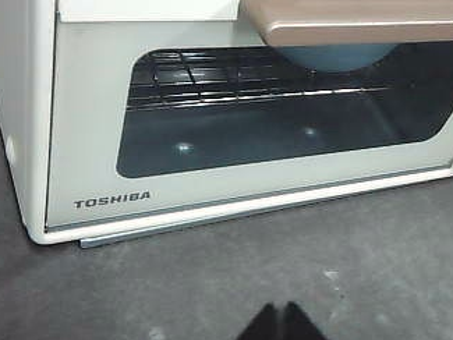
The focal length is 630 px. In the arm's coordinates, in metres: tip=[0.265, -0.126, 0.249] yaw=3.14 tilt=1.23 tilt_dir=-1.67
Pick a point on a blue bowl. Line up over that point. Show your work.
Blue bowl: at (350, 62)
Where the gripper would land: below the picture
Gap right in the picture ≈ 0.057 m
Gap up in the picture ≈ 0.228 m
Picture right, in the arm's axes = (cos(yaw), sin(yaw)) = (cos(3.14), sin(3.14)) = (-1.000, 0.002)
Picture up, in the arm's axes = (-sin(yaw), cos(yaw)) = (-0.002, -1.000)
Move = gap right · picture right + gap up · picture up = 0.057 · (-1.000, 0.002) + 0.228 · (-0.002, -1.000) = (-0.057, -0.228) m
Goal = tip + move = (0.265, -0.126) + (-0.057, -0.228) = (0.208, -0.354) m
Distance to move = √((-0.057)² + (-0.228)²) = 0.235 m
Lined up already (within 0.02 m)? 0.235 ≥ 0.02, so no
